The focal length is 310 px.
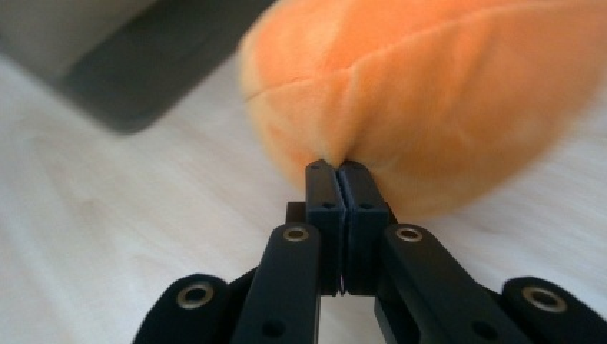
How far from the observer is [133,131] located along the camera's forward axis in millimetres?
227

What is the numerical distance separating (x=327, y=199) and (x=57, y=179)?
22.2cm

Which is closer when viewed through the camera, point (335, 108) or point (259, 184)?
point (335, 108)

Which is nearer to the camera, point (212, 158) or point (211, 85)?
point (212, 158)

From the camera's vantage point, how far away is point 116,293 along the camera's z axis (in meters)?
0.172

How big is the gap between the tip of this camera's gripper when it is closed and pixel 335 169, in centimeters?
0.9

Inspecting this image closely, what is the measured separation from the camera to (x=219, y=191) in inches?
7.58

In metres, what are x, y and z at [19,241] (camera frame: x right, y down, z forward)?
(-0.181, 0.045, 0.197)

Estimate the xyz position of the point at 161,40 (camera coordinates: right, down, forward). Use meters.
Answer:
(-0.125, -0.116, 0.274)

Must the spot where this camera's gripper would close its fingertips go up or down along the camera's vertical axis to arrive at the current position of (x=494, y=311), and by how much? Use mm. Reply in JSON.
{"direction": "down", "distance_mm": 16}

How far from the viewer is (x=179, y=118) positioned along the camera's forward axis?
227mm

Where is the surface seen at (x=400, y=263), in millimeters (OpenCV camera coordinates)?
(20, 19, 64)

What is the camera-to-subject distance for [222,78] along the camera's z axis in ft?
0.786

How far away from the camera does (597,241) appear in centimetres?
14.9

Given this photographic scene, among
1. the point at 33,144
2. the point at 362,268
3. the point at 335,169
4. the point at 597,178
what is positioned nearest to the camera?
the point at 362,268

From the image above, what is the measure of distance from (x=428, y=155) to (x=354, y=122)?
0.042 metres

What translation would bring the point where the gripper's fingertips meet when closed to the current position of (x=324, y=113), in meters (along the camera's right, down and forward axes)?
(0.000, -0.029, 0.010)

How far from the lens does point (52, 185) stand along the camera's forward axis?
21.5cm

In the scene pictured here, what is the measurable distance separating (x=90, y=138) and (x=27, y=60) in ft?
0.464

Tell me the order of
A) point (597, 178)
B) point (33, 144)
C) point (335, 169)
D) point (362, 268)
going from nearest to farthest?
1. point (362, 268)
2. point (335, 169)
3. point (597, 178)
4. point (33, 144)

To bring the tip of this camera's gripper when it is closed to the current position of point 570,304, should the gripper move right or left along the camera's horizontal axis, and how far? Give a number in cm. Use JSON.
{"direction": "right", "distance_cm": 3.8}

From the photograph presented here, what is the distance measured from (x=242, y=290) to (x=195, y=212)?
13.4cm

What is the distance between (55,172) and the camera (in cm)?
22.0

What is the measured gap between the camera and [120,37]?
0.285 metres

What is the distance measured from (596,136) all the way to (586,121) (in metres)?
0.011

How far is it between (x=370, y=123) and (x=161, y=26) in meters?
0.254
